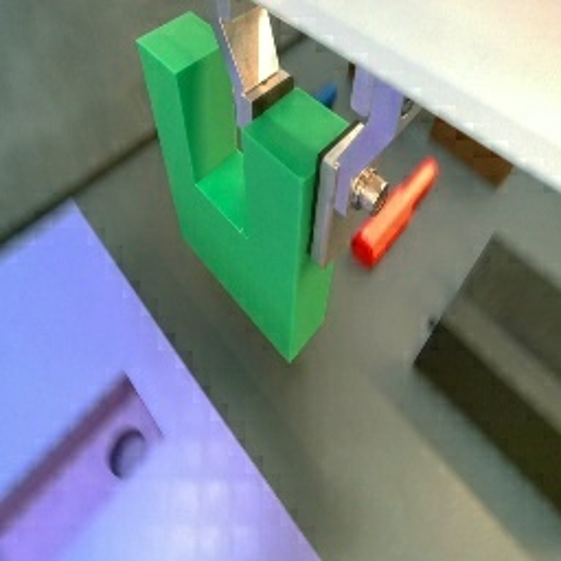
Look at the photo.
Does the spot at pixel (71, 222) lie farther from the camera than the spot at pixel (112, 329)? Return JSON.
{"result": true}

Let me know the depth of the spot at pixel (161, 128). [centimeters] Return JSON.
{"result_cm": 19.1}

How long would a straight line from the spot at pixel (498, 476) to the spot at pixel (380, 500) be in centimeters? Return JSON.
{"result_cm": 7.4}

Please report the distance between the lens and the spot at pixel (463, 513). [centimeters] Return JSON.
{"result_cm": 19.4}

Estimate how far from the lens the spot at pixel (498, 476) is. [centimeters] Return JSON.
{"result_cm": 20.3}

I need to know: is the spot at pixel (380, 500) over 8.3 centimetres from the camera? Return JSON.
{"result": true}

Tell me the distance from the viewpoint to the spot at pixel (546, 443). [centimeters] Return JSON.
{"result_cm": 17.9}

